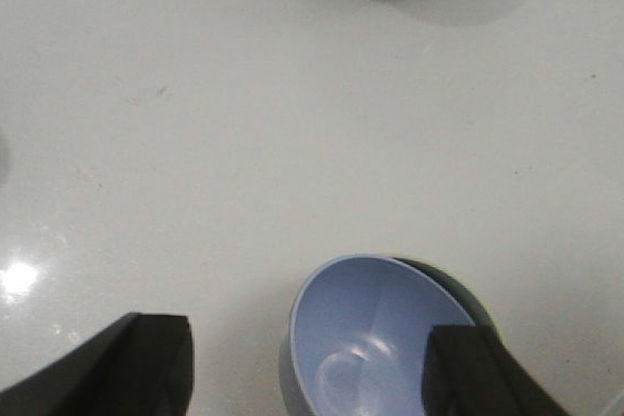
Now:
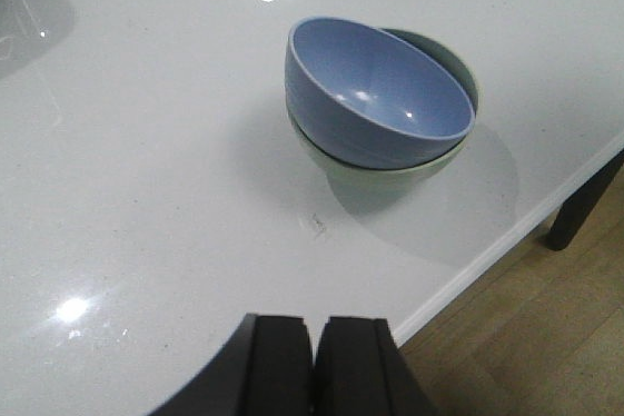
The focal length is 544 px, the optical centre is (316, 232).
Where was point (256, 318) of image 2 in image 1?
on the gripper
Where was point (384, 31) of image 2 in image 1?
[400, 262]
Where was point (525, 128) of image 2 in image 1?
[546, 355]
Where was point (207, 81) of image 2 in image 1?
[181, 270]
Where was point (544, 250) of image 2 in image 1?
hidden
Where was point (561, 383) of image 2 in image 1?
out of view
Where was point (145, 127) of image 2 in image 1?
hidden
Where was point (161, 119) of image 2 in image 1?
hidden
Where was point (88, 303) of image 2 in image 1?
out of view
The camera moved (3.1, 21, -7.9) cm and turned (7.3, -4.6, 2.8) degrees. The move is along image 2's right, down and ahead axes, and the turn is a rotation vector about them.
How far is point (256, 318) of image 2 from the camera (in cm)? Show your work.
Match in image 1: it moves with the camera, so can't triangulate
Estimated depth ≈ 11.2 cm
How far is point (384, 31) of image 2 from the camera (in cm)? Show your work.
Match in image 1: (400, 262)
Lens distortion: small
Without the rotation = (400, 262) rotated by (-7.3, 4.6, -2.8) degrees = (450, 328)
Shift in y = 328 - 31 = 297 px
Pixels from centre = 328 - 232 = 96 px
Depth = (focal length × move down - pixels from centre × move ahead) / shift = (544 × 21 - 96 × (-7.9)) / 297 = (11424 - (-758.4)) / 297 = 12182.4 / 297 = 41.0 cm
